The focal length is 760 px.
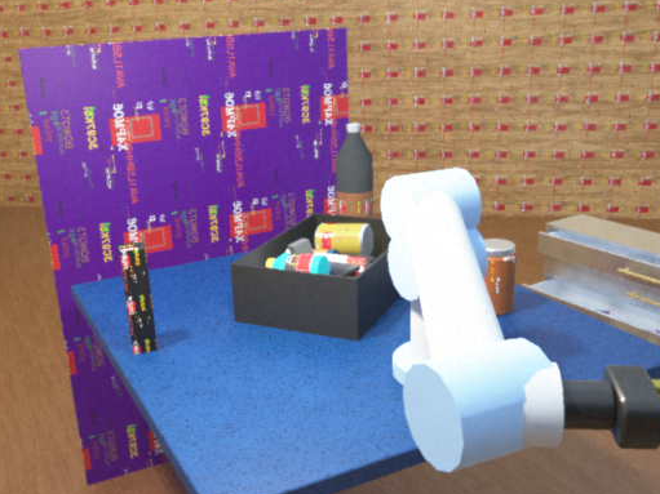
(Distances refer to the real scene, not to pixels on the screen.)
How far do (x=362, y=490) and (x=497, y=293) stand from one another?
32.49 inches

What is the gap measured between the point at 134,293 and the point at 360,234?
0.499 meters

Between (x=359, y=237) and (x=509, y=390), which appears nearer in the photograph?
(x=509, y=390)

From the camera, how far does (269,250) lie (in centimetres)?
156.5

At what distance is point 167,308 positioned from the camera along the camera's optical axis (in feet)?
5.080

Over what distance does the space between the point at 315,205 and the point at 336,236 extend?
57.8cm

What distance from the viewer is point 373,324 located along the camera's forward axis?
1442 millimetres

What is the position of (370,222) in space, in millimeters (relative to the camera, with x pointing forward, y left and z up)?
(1708, -90, 55)

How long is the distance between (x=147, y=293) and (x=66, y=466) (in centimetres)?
107.9

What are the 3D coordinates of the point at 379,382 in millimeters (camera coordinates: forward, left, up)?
(1223, -79, -219)

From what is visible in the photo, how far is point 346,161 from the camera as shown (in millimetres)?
1766

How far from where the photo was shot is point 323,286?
4.489 ft

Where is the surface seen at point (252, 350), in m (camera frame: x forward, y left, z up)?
(1.350, 0.139, -0.185)

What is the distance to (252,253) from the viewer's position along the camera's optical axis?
1500mm

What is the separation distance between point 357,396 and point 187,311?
1.620ft

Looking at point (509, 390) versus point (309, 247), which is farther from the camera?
point (309, 247)

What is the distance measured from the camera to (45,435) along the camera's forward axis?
230.2cm

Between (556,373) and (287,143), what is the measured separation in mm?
1456

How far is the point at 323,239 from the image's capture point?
1.612 meters

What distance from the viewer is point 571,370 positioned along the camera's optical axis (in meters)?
1.243
